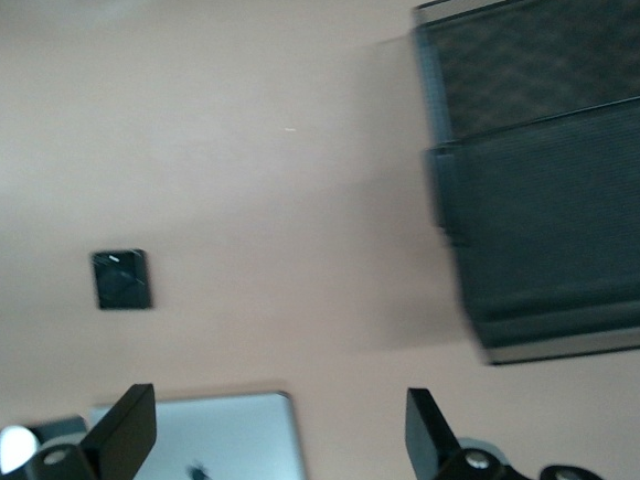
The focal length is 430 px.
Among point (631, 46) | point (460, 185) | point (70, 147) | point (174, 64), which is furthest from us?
point (70, 147)

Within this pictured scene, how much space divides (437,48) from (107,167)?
1.430 feet

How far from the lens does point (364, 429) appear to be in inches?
22.20

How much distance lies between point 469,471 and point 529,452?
0.536m

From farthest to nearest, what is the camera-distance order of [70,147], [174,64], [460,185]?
[70,147]
[174,64]
[460,185]

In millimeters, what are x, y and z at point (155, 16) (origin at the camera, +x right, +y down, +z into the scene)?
(-202, -274, 517)

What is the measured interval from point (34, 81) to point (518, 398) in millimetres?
743

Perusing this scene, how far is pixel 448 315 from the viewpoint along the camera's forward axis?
1.717ft

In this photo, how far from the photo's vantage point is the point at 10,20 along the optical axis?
545 millimetres

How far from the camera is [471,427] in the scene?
0.542 metres

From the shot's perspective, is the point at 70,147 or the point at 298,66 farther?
the point at 70,147

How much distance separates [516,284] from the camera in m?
0.475

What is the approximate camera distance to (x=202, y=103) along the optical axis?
0.526m

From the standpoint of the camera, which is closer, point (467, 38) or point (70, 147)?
point (467, 38)

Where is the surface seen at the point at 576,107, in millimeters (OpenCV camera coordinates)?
(279, -144, 467)

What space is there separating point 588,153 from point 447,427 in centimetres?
32.6

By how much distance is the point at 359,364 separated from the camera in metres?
0.550

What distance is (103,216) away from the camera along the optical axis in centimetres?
57.0

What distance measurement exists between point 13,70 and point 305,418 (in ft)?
1.990

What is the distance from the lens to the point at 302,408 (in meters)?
0.572

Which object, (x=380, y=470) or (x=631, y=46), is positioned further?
(x=380, y=470)

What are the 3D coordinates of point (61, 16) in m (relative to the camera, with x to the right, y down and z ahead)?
(-0.329, -0.285, 0.534)

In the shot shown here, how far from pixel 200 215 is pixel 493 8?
416mm
